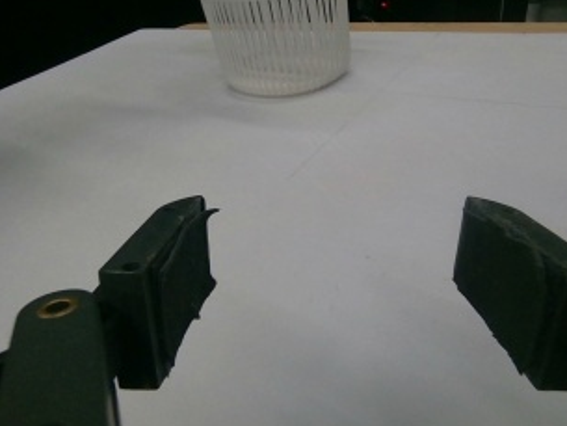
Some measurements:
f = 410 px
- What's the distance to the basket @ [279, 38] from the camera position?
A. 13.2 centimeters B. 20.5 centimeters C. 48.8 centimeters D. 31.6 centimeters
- D. 31.6 centimeters
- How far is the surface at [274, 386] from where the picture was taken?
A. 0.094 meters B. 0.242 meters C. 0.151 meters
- C. 0.151 meters
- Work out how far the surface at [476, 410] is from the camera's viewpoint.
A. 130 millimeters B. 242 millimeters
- A. 130 millimeters
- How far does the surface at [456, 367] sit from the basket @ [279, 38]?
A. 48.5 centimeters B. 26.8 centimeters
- B. 26.8 centimeters
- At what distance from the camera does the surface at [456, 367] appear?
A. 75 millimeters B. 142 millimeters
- B. 142 millimeters
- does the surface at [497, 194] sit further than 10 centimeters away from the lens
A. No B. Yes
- B. Yes
